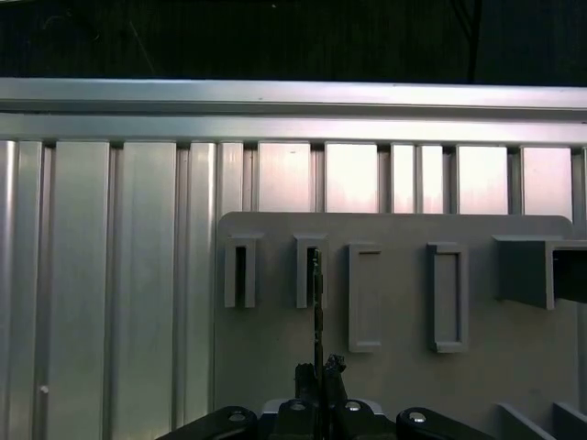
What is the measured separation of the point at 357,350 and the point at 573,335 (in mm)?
129

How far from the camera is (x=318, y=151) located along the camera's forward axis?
0.218 m

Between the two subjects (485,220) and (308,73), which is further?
(308,73)

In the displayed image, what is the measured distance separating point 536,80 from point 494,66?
13.2 centimetres

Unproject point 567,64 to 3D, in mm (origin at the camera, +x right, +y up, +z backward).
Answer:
(828, 483, -1082)

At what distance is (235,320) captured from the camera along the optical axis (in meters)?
0.204

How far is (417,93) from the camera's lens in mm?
216

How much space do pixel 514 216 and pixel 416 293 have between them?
7.4cm

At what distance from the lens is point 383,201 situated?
217 mm

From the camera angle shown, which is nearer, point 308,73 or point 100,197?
point 100,197

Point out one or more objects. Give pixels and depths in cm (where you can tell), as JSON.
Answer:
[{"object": "ram", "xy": [316, 292]}, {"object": "holder tray", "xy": [404, 384], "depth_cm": 20.4}]

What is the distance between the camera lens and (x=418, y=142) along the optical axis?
217mm

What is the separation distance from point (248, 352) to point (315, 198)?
96 millimetres

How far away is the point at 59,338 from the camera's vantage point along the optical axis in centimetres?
20.6

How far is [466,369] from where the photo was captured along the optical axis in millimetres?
205

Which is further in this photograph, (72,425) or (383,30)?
(383,30)

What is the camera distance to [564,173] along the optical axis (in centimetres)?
21.8

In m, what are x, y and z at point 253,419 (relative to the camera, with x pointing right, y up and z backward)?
(-0.012, -0.059, -0.109)
